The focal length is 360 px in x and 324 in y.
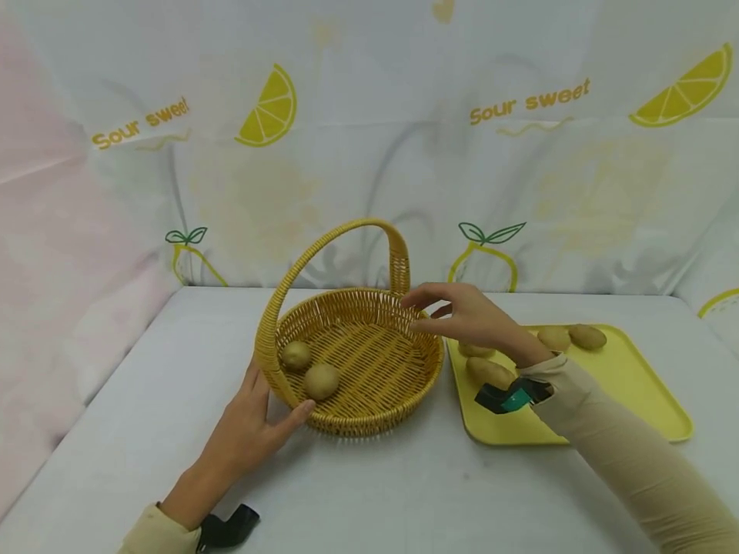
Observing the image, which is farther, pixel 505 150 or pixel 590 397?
pixel 505 150

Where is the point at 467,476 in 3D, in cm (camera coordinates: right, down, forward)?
(11.9, 26.8, 43.5)

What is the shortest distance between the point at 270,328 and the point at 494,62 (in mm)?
465

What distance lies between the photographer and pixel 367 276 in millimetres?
707

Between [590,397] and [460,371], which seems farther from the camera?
[460,371]

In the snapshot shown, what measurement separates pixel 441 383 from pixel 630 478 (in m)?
0.257

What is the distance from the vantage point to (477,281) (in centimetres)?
67.1

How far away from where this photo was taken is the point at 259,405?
0.420 metres

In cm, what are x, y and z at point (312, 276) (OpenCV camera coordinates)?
(-11.1, -0.1, 71.2)

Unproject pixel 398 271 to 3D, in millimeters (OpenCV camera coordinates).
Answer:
(44, -8, 530)

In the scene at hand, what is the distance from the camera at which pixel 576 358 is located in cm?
55.6

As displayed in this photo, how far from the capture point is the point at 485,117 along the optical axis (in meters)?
0.508

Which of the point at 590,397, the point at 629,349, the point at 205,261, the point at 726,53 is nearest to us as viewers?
the point at 590,397

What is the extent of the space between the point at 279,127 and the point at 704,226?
0.683 m

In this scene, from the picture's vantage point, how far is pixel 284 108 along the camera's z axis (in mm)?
508

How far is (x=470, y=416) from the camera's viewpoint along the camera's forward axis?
0.467 m

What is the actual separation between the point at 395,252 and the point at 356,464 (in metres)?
0.307

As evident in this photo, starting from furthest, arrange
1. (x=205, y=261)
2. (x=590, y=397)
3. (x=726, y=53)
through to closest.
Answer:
(x=205, y=261) > (x=726, y=53) > (x=590, y=397)

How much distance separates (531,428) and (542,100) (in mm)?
478

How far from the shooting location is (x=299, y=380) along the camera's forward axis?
1.729ft

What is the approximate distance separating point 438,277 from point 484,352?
0.193 meters

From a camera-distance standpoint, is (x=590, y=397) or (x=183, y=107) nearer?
(x=590, y=397)

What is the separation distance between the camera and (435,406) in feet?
1.653
